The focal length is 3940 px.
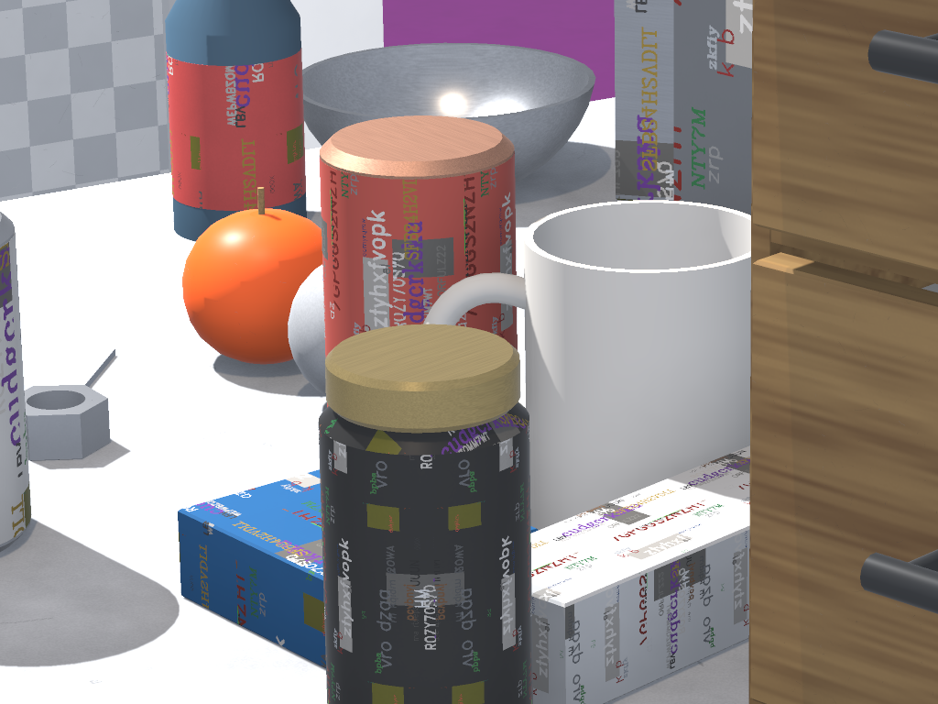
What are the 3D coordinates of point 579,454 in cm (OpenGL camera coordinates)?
(3.6, -3.3, -128.1)

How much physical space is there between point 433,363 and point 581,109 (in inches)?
23.21

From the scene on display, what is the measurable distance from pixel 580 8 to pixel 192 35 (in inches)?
160.77

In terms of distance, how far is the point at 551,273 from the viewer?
4.165ft

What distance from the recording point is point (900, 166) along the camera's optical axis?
1.07 meters

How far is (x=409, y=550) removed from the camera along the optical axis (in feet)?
3.63

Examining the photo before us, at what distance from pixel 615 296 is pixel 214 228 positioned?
0.26 metres

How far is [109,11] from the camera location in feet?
10.01

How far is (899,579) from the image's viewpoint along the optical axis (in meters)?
1.06

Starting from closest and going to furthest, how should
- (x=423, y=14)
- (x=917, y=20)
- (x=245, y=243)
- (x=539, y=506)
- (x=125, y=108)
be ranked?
(x=917, y=20) → (x=539, y=506) → (x=245, y=243) → (x=125, y=108) → (x=423, y=14)

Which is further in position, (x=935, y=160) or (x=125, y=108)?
(x=125, y=108)

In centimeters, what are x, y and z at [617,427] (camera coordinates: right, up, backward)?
(4.8, -2.4, -127.2)

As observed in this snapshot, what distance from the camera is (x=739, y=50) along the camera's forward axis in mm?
1323

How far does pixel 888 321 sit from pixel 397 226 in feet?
0.86

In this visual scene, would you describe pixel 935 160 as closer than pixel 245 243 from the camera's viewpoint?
Yes

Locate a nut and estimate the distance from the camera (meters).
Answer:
[65, 422], 1.387 meters

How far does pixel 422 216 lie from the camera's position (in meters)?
1.30

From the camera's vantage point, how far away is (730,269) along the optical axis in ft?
4.14
